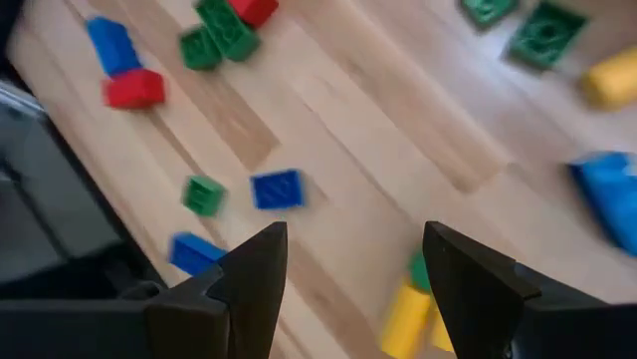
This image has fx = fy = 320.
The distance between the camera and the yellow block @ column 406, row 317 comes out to 9.8 inches.
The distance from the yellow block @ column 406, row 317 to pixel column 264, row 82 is 9.5 inches.
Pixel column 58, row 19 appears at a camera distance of 16.3 inches.
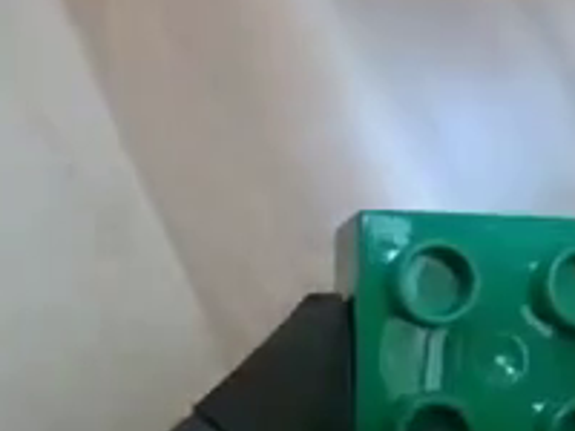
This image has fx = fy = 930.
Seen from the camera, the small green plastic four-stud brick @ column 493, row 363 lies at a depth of 3.7 inches.
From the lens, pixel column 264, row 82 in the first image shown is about 12.1 inches away.
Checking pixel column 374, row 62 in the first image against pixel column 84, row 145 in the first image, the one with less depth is pixel column 374, row 62 in the first image.
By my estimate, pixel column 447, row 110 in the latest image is 6.3 inches from the camera.
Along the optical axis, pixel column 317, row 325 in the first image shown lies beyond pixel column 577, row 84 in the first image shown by 3.9 inches.
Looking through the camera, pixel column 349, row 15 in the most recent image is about 6.5 inches away.
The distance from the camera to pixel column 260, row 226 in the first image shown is 12.9 inches.
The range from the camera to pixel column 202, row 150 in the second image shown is 6.4 inches.
